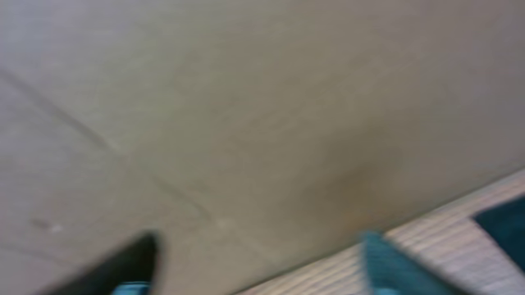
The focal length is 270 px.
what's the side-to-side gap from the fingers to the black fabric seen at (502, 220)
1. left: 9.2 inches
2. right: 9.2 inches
2
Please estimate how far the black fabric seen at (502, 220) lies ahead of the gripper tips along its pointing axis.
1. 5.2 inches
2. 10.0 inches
1
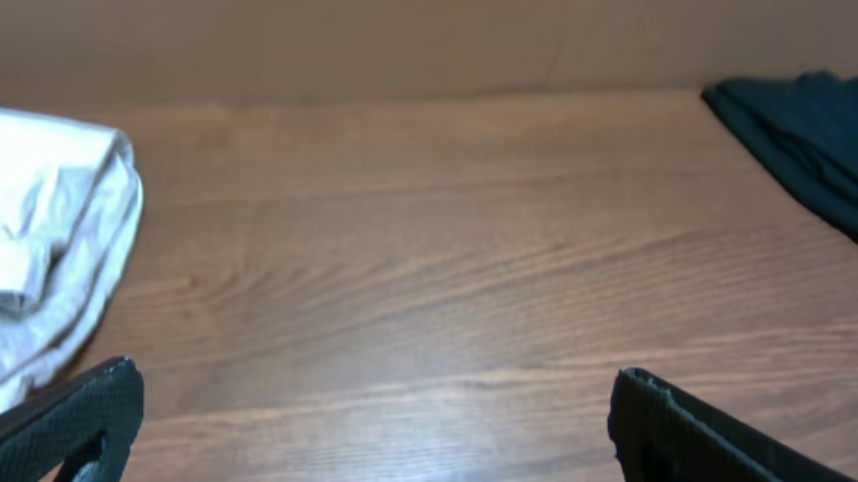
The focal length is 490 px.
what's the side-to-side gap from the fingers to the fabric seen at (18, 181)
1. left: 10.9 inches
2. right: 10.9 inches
1
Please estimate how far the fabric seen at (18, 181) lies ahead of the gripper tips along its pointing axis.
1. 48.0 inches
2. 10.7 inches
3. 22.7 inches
2
